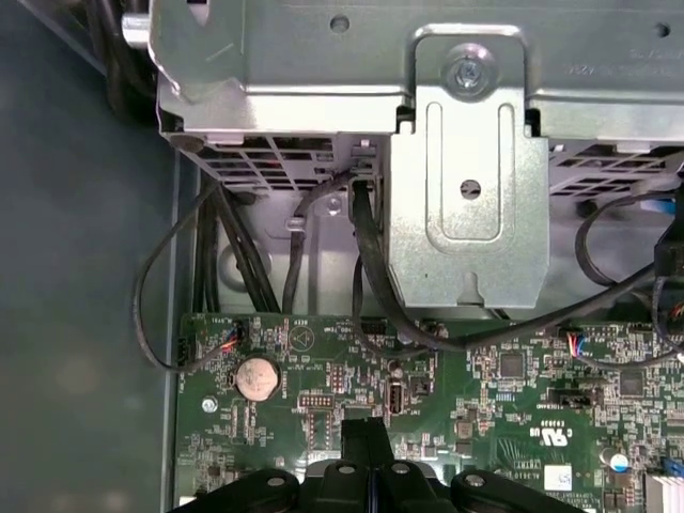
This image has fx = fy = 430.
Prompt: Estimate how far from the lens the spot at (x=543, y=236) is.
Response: I'd say 12.7 cm.

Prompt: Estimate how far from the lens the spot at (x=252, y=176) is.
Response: I'd say 19.1 cm.

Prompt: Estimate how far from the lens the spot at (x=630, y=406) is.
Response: I'd say 20.3 cm.

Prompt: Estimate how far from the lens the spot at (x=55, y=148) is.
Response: I'd say 12.3 cm.

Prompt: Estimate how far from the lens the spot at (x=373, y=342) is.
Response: I'd say 20.7 cm.

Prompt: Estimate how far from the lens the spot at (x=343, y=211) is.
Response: I'd say 22.3 cm.

